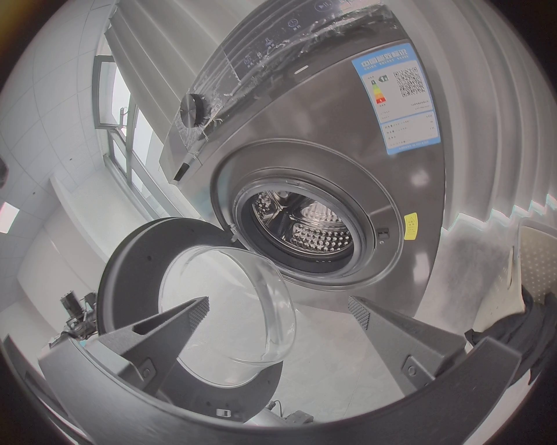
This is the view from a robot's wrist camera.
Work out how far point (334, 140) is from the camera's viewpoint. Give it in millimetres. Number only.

161

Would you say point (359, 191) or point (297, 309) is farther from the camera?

point (297, 309)

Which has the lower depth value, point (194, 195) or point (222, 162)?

point (222, 162)

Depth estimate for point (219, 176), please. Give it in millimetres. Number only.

294

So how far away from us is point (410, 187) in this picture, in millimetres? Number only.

152

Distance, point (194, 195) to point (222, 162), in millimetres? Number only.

195

